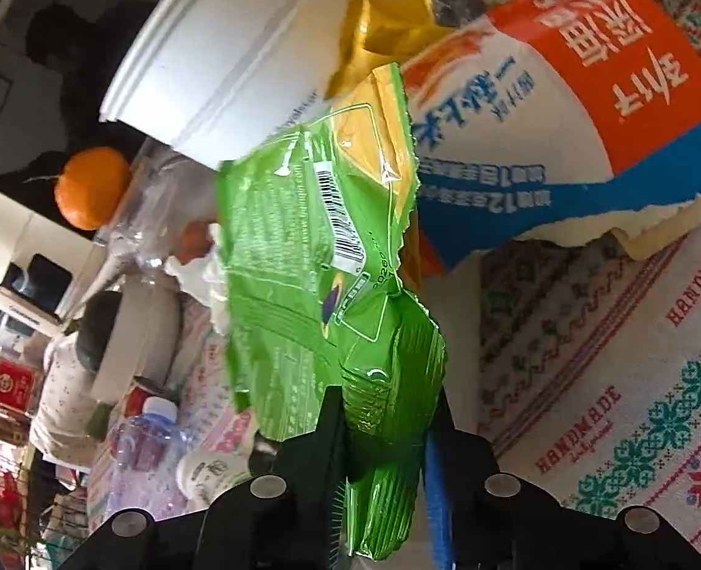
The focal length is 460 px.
Input: The spot at pixel (88, 163): more than 77 cm from the lens or not?
Output: No
Input: Which is nearer to the camera, would you say: the spot at pixel (31, 529) or the spot at pixel (394, 364)? Reply in plain English.
Output: Of the spot at pixel (31, 529) and the spot at pixel (394, 364), the camera is closer to the spot at pixel (394, 364).
Input: The spot at pixel (473, 382): less than 8 cm from camera?
Output: No
Input: Could you estimate how far the spot at pixel (518, 333) is from the camera? Reply in plain English.
Output: Relative to the camera, the spot at pixel (518, 333) sits at a depth of 17.7 cm.
Input: Please compute the straight-line distance between the spot at pixel (518, 333) and the spot at pixel (302, 33). Reply in plain English.
Output: The vector from the spot at pixel (518, 333) to the spot at pixel (302, 33) has a length of 18.9 cm.
Input: What's the camera depth reading for the spot at pixel (302, 33)? Reply in plain English.
Output: The spot at pixel (302, 33) appears at a camera distance of 22.3 cm.
Input: Estimate the true distance between the spot at pixel (473, 382) and the spot at pixel (146, 67). Reply in plain English.
Output: The real-world distance between the spot at pixel (473, 382) and the spot at pixel (146, 67) is approximately 23.5 cm.
